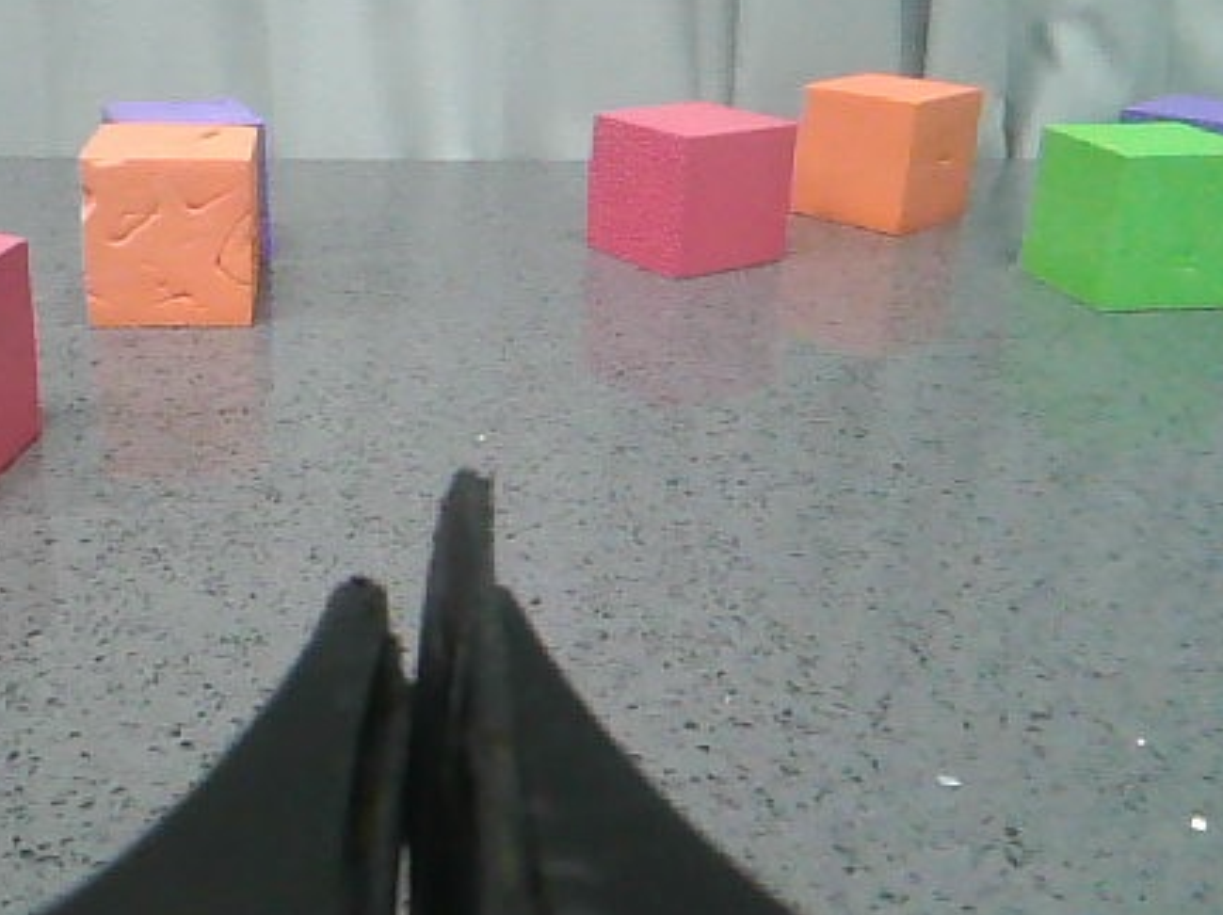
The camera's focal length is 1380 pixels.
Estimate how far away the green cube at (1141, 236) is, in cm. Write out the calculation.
True size ≈ 7.7 cm
Edges: (1128, 309), (1163, 123)
Size in pixels = √((1163 − 1128)² + (309 − 123)²) = 189 px
Depth = focal length × true size ÷ size in pixels = 1380 × 7.7 ÷ 189 = 56.2 cm
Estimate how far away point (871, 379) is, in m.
0.464
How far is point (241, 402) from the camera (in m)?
0.438
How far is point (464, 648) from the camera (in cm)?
10.2
